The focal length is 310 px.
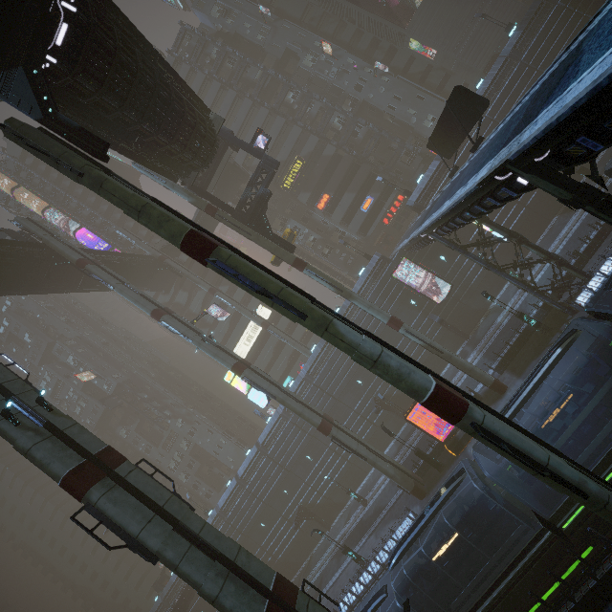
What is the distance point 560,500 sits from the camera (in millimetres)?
12453

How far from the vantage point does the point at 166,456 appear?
6041cm

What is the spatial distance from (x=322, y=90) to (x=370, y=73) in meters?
7.50

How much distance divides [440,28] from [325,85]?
17071 millimetres

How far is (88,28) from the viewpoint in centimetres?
1203

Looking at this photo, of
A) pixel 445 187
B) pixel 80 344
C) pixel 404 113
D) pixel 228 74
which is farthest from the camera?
pixel 80 344

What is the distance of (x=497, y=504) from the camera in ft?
42.2

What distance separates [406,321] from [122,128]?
104ft

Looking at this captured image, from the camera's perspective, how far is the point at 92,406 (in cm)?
5903

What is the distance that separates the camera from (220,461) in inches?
2453

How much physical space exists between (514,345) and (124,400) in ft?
207

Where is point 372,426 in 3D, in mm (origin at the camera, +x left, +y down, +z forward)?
(-8246, 14891, 37969)

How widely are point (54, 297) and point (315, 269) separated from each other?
73045 millimetres

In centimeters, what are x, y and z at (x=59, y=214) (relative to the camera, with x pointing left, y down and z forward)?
(4609, -1709, 5728)

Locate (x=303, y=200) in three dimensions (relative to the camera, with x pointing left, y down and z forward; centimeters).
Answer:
(37, -1614, 4675)

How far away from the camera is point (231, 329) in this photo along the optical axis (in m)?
54.2

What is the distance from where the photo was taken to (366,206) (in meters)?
45.0

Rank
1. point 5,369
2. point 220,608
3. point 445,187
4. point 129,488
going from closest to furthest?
1. point 220,608
2. point 129,488
3. point 5,369
4. point 445,187

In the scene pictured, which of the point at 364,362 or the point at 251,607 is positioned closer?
the point at 364,362

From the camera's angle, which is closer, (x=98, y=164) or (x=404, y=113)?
(x=98, y=164)

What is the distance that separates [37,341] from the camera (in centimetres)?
6191

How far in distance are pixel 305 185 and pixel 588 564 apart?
46.0 metres

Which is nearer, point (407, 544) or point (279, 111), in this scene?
point (407, 544)
